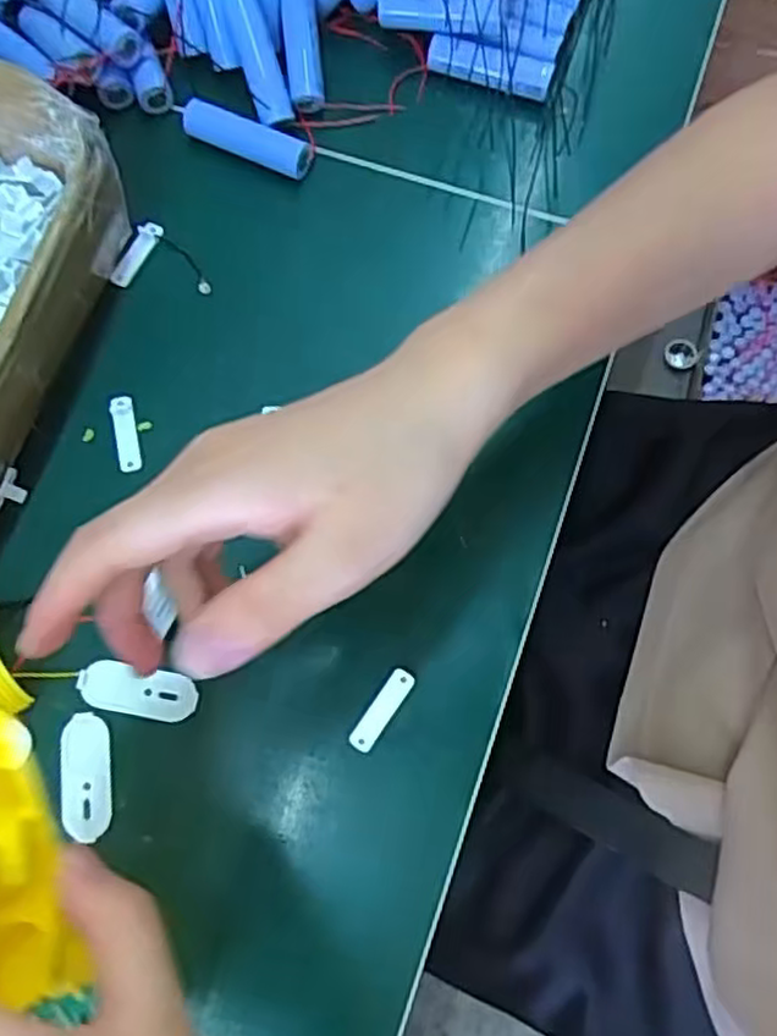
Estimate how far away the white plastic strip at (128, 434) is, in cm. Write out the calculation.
Edges: (119, 395), (132, 473)
Physical size ≈ 3.7 cm
Size in the image = √((132 − 119)² + (473 − 395)²) = 79 px
Focal length ≈ 820 px
Depth = focal length × physical size ÷ size in the image = 820 × 3.7 ÷ 79 = 38.4 cm
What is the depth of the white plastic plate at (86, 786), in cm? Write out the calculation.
Edges: (86, 712), (86, 845)
Physical size ≈ 5.5 cm
Size in the image = 845 − 712 = 133 px
Depth = focal length × physical size ÷ size in the image = 820 × 5.5 ÷ 133 = 33.9 cm
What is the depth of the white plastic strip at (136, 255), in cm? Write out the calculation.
Edges: (155, 223), (116, 286)
Physical size ≈ 3.7 cm
Size in the image = √((155 − 116)² + (286 − 223)²) = 74 px
Depth = focal length × physical size ÷ size in the image = 820 × 3.7 ÷ 74 = 41.0 cm
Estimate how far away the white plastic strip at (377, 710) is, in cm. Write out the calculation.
Edges: (409, 671), (355, 750)
Physical size ≈ 4.0 cm
Size in the image = √((409 − 355)² + (750 − 671)²) = 96 px
Depth = focal length × physical size ÷ size in the image = 820 × 4.0 ÷ 96 = 34.2 cm
